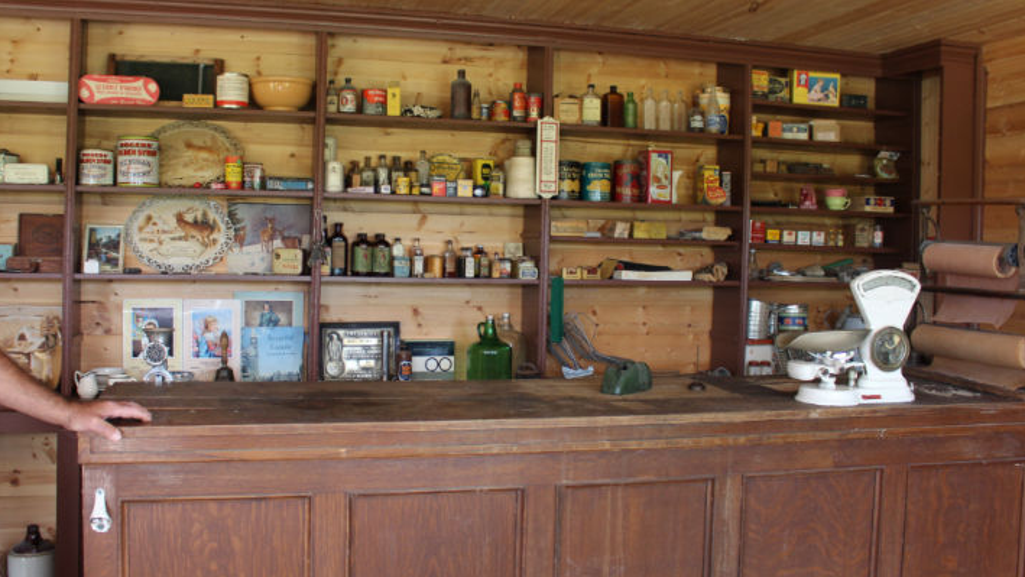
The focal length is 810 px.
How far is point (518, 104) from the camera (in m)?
3.975
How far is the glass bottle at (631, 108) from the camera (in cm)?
416.4
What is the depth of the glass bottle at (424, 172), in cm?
397.7
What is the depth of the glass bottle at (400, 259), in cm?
391.2
